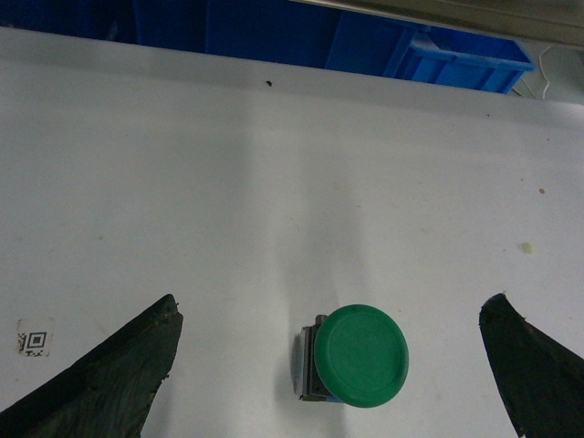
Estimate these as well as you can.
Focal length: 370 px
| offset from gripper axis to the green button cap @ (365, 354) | 0.6 inches to the right, 1.6 inches down |
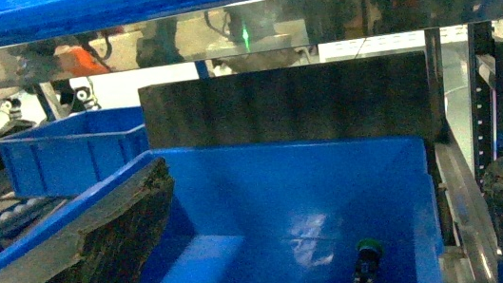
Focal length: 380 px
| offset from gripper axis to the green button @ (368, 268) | 3.2 inches to the right, 14.7 inches down |
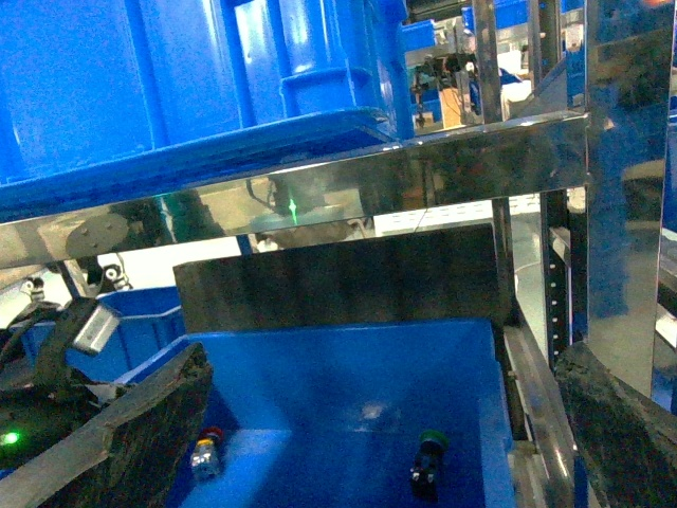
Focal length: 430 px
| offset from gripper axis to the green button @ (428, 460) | 3.2 inches to the right, 14.6 inches down |
